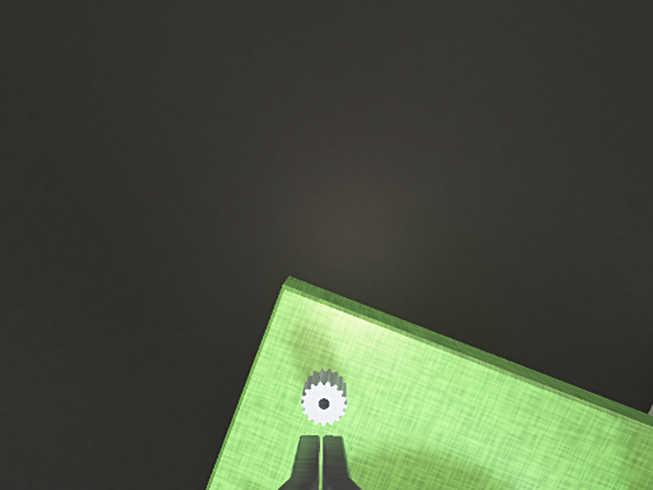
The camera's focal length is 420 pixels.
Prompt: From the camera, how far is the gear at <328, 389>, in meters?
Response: roughly 0.222m

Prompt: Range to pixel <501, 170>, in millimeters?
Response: roughly 1009mm

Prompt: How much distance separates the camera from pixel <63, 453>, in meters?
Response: roughly 1.140m

